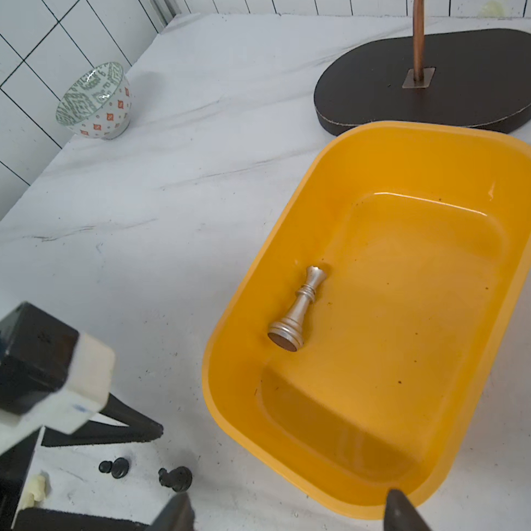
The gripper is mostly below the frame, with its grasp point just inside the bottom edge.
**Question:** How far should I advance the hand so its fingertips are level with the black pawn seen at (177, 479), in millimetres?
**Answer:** 133

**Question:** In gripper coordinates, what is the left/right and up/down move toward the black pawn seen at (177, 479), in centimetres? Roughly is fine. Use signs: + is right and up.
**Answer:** (-8, -15)

